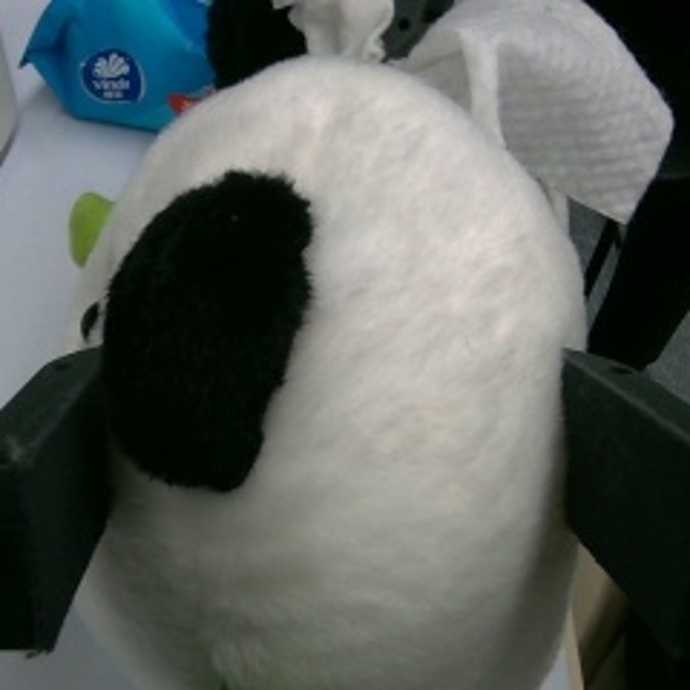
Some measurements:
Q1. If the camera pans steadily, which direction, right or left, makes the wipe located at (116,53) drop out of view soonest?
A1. right

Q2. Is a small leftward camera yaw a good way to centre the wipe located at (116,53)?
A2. yes

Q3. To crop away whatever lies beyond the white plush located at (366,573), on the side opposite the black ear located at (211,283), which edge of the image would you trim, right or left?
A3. right

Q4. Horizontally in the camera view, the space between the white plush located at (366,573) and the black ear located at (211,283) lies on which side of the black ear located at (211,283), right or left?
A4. right

